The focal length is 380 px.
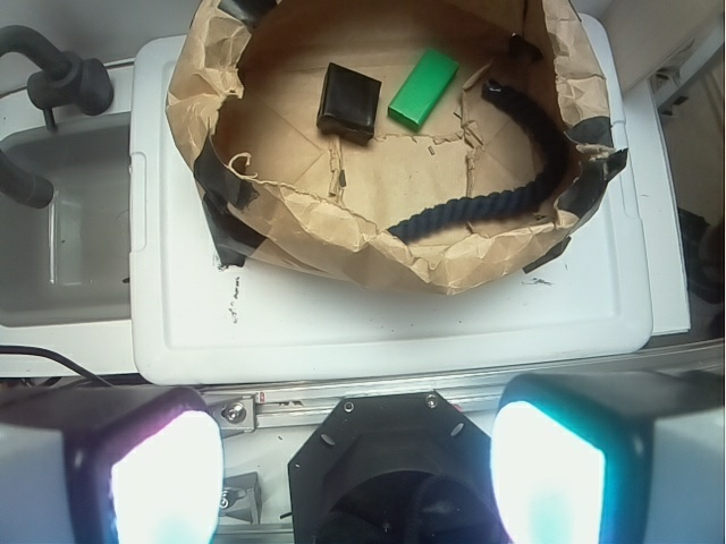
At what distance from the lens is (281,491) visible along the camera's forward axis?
0.282 m

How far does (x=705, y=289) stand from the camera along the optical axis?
0.939 ft

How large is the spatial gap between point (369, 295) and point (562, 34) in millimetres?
205

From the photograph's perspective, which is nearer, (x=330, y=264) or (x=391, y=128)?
(x=330, y=264)

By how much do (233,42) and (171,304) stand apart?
0.193 m

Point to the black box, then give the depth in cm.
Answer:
(349, 99), 27.6 cm

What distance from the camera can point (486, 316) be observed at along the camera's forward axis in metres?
0.288

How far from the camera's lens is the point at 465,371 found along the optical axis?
28.6 cm

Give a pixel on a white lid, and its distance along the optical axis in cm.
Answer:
(387,324), 28.9 cm

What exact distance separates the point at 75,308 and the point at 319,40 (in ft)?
1.002

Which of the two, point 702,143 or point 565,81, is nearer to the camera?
point 565,81

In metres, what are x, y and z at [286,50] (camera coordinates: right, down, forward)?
(-0.048, -0.188, 0.302)

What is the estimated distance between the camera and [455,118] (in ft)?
0.990

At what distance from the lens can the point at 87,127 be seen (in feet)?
1.062

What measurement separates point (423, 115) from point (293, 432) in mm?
268

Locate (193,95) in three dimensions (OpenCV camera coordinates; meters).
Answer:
(-0.085, -0.102, 0.204)

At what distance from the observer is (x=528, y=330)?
0.286 meters

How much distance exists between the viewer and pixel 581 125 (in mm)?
192
